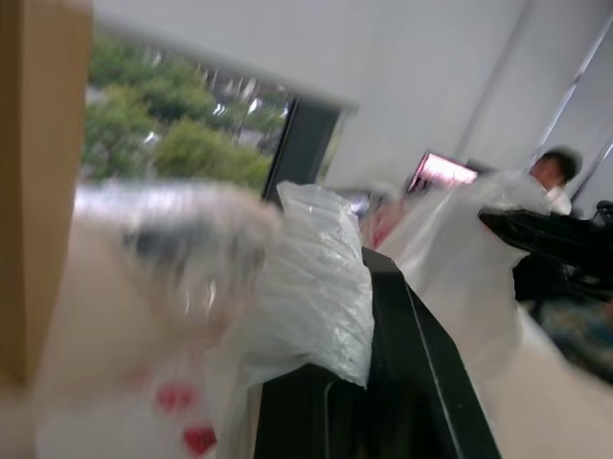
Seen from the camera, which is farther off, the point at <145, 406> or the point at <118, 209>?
the point at <118, 209>
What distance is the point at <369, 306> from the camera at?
approximately 6.3 cm
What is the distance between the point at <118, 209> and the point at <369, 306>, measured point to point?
approximately 45.4 cm
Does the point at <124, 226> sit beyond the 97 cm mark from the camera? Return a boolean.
false
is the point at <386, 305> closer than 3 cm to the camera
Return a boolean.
false
